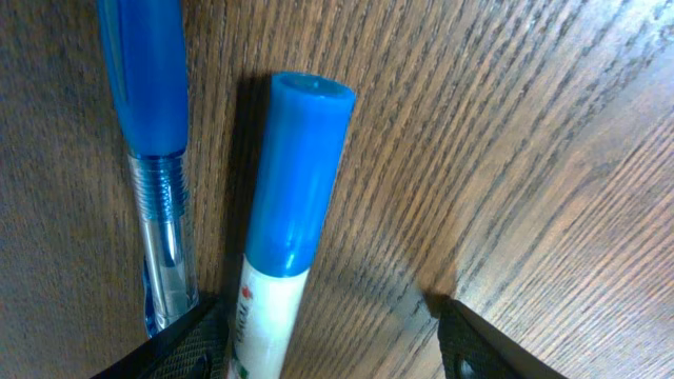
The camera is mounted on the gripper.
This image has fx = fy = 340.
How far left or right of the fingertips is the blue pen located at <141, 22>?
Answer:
Approximately 1.1 inches left.
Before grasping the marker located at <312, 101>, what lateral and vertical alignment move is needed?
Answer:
It needs 0.1 inches left and 2.4 inches up.
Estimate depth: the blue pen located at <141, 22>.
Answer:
About 2.0 inches from the camera.
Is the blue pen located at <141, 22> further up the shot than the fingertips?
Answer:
Yes.
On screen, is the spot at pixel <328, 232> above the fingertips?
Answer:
Yes.
